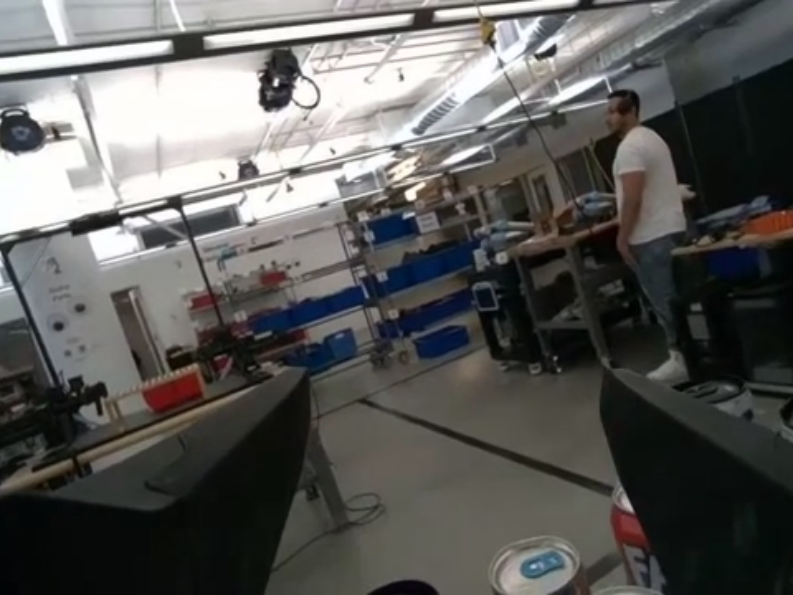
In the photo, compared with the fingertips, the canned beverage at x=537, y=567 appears lower.
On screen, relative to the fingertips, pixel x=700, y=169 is higher.
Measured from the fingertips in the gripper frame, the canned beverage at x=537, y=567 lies 0.056 m right, 0.185 m down and 0.132 m forward.
